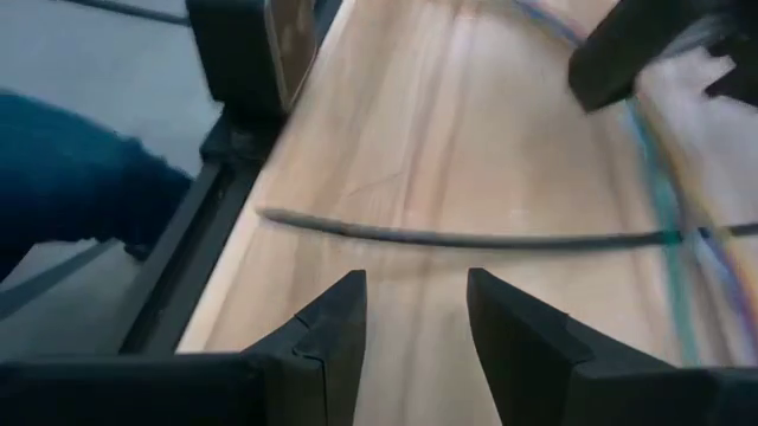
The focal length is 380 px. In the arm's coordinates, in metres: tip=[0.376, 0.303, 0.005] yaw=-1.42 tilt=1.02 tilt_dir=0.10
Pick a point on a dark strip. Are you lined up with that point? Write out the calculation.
Dark strip: at (475, 237)
Spot straight below the gripper: (412, 294)
Gap right in the picture ≈ 0.024 m
Gap up in the picture ≈ 0.022 m
Picture right, in the arm's axes = (cos(yaw), sin(yaw)) = (cos(-1.42), sin(-1.42)) = (0.150, -0.989)
Picture up, in the arm's axes = (-sin(yaw), cos(yaw)) = (0.989, 0.150)
Move = gap right × picture right + gap up × picture up = 0.024 × (0.150, -0.989) + 0.022 × (0.989, 0.150) = (0.025, -0.020) m
Goal = tip + move = (0.376, 0.303) + (0.025, -0.020) = (0.401, 0.283) m
Distance to move = √(0.025² + (-0.020)²) = 0.032 m
Lined up (within 0.02 m)? 0.032 ≥ 0.02, so no
